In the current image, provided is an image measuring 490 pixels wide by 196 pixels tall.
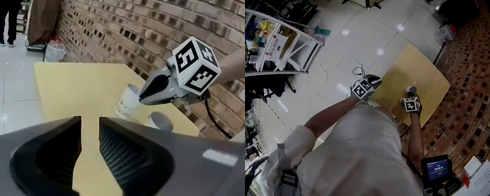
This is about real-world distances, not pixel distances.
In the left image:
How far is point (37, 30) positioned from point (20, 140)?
1.932 meters

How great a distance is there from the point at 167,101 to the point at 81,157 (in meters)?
0.237

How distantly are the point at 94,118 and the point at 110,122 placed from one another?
0.957 ft

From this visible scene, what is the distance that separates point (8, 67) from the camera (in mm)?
1108

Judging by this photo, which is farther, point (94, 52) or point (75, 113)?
point (94, 52)

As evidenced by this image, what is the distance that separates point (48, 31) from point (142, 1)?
1540 mm

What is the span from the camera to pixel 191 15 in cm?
51.0

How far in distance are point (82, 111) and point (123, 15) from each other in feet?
2.486

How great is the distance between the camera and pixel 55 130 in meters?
0.087

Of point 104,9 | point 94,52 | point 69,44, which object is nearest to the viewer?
point 104,9

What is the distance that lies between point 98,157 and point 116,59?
0.740m

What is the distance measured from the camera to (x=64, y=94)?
388 millimetres

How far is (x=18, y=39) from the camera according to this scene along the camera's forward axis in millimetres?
1596

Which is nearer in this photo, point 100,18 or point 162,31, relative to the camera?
point 162,31

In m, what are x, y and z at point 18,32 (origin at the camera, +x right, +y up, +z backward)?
(-2.291, 1.358, -1.764)

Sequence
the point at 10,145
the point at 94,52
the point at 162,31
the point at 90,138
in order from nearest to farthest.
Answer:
the point at 10,145 → the point at 90,138 → the point at 162,31 → the point at 94,52

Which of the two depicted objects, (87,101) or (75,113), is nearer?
(75,113)

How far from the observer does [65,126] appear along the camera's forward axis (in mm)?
95

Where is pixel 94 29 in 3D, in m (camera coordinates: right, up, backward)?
(-0.248, 0.646, -0.994)

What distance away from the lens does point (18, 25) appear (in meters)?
1.745

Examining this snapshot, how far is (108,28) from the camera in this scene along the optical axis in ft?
2.896

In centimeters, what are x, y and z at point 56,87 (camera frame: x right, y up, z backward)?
(-23.0, 2.7, -38.8)

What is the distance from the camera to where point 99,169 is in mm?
285
